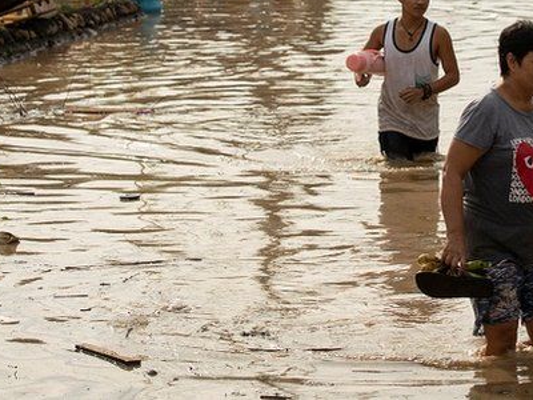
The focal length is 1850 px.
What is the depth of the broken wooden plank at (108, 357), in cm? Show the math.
Edges: (73, 347), (141, 364)
Physical size ≈ 26.9 cm
Apparent size = sqrt((141 - 73)^2 + (364 - 347)^2) = 70 px
Distance from the camera = focal length * physical size / apparent size = 1850 * 26.9 / 70 = 710.9 cm
